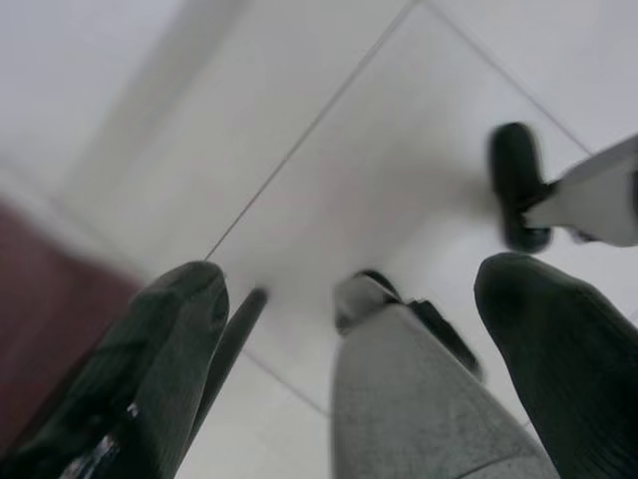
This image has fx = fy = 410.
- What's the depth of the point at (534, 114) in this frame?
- 55 cm
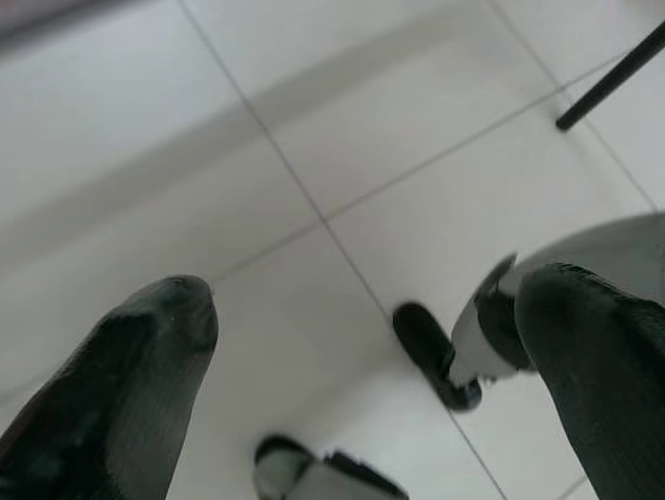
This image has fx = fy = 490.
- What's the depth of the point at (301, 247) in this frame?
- 74 cm
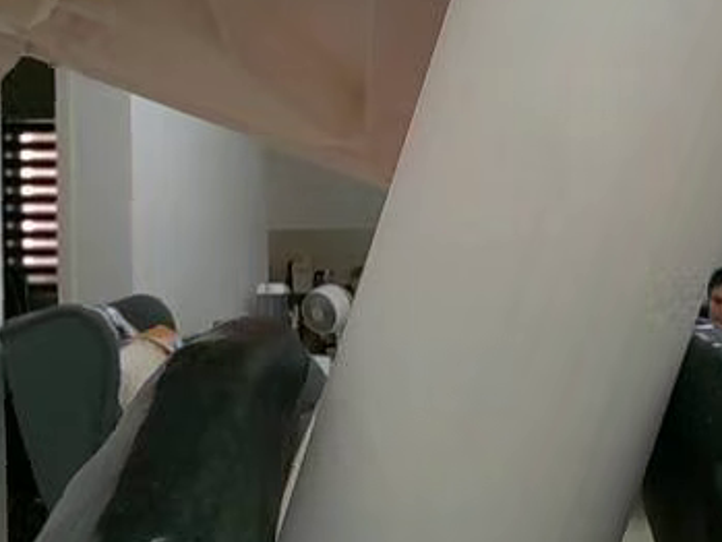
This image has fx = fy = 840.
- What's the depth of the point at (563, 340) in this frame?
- 7 cm
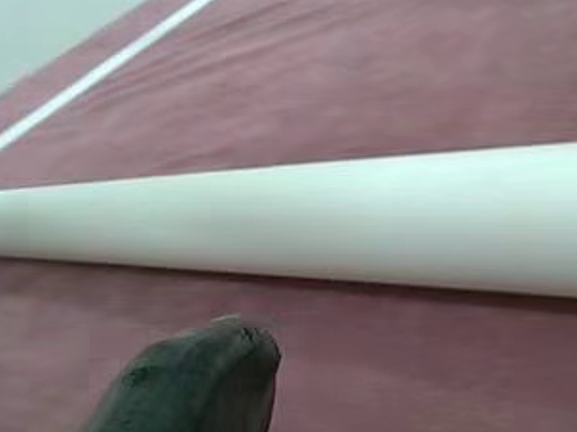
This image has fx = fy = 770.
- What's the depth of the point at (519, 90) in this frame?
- 31 cm
